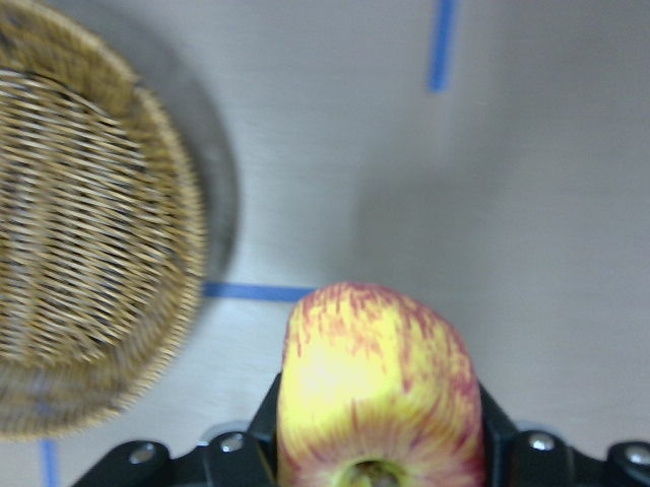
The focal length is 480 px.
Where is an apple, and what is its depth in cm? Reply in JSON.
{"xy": [380, 396], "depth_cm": 10.7}
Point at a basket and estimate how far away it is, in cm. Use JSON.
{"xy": [103, 220], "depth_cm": 27.6}
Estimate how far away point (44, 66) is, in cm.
24.0
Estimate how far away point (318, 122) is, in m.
0.258
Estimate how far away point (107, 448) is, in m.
0.325
